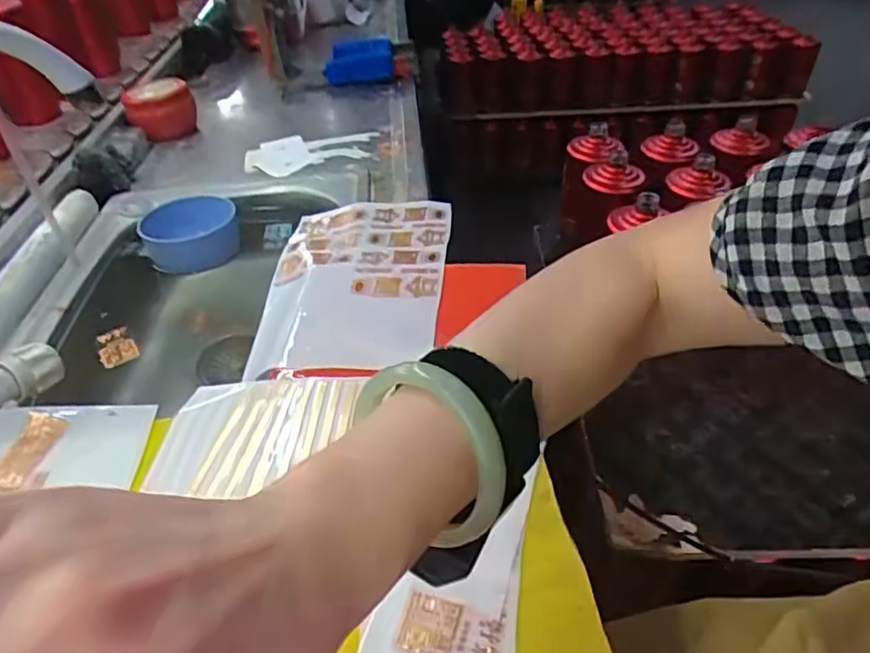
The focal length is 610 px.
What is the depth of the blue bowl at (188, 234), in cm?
75.5
